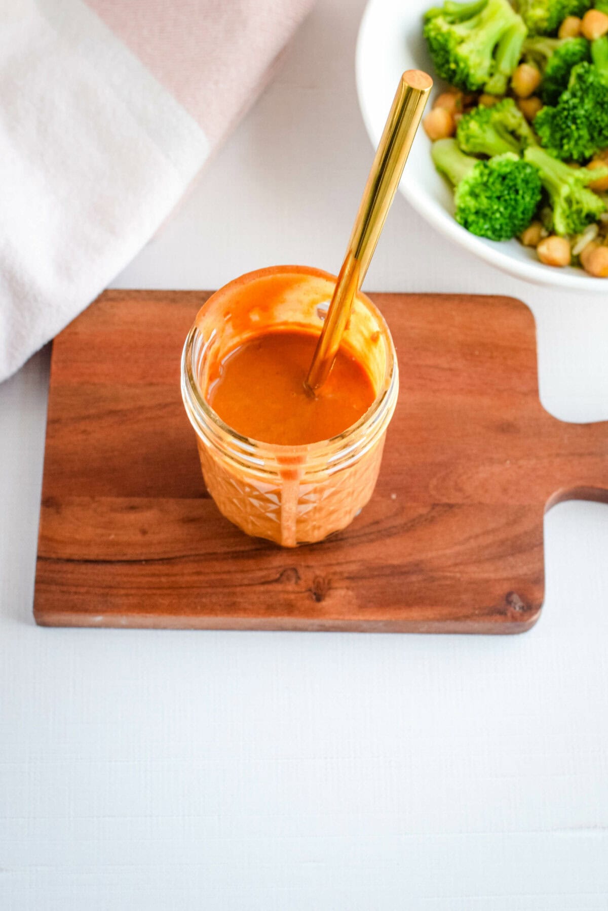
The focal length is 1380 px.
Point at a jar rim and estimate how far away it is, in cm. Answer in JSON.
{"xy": [278, 449], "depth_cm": 44.8}
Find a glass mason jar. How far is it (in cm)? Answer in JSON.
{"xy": [288, 471], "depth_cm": 46.0}
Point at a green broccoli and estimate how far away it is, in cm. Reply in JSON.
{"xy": [490, 191], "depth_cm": 54.9}
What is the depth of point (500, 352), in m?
0.561
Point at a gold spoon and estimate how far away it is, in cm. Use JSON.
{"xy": [371, 217], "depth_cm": 41.1}
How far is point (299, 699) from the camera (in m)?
0.525
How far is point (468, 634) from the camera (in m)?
0.534
